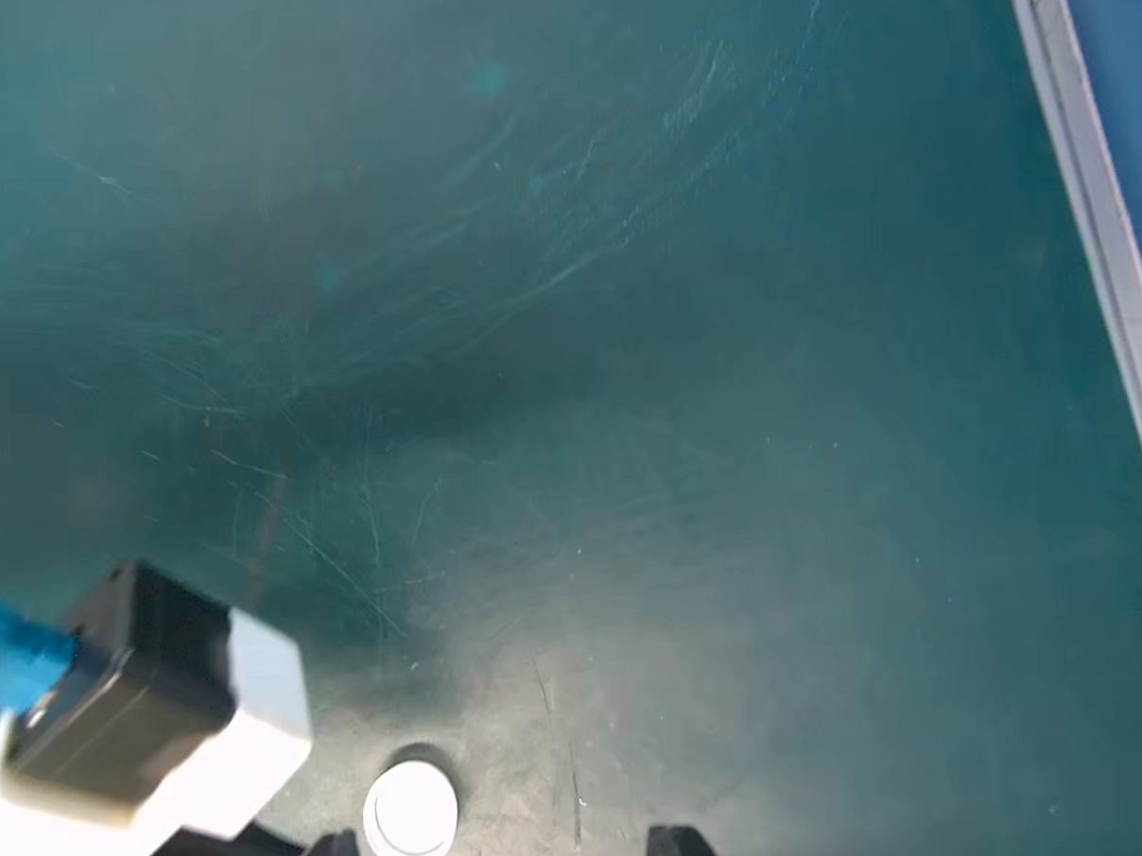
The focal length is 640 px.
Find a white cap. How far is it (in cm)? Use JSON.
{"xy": [412, 809], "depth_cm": 29.3}
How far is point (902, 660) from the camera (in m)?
0.280
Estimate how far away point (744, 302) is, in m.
0.294
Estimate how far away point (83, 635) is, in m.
0.122
